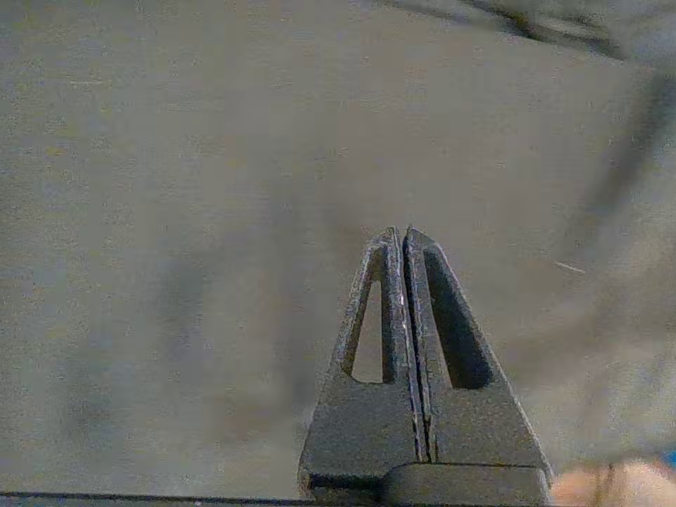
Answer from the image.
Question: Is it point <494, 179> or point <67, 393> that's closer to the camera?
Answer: point <67, 393>

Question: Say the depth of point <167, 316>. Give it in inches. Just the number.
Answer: 7.8

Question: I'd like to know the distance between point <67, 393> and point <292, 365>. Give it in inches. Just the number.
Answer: 3.8

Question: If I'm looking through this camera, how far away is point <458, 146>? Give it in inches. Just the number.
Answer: 10.5

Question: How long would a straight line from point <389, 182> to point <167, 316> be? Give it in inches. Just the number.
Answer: 5.1

